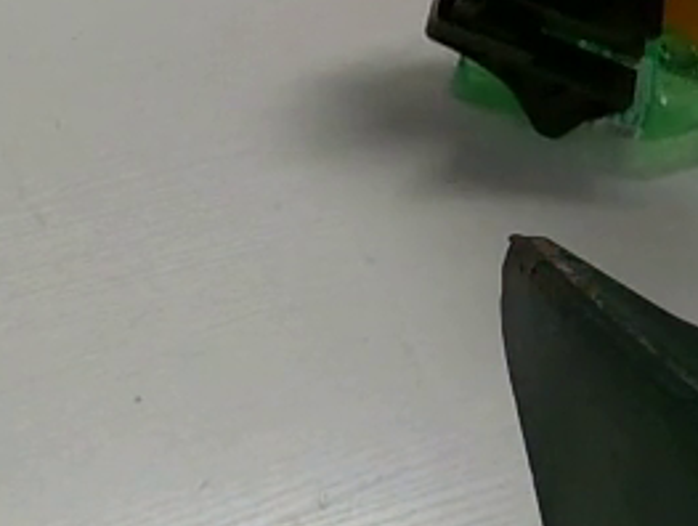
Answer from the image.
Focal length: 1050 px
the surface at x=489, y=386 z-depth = 474 millimetres
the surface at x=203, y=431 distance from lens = 448 millimetres
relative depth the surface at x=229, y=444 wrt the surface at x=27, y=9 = -136 millimetres
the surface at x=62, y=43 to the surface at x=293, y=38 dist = 131 millimetres
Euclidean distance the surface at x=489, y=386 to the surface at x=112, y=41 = 282 millimetres
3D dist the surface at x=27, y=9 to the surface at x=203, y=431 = 285 millimetres
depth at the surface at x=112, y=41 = 573 millimetres
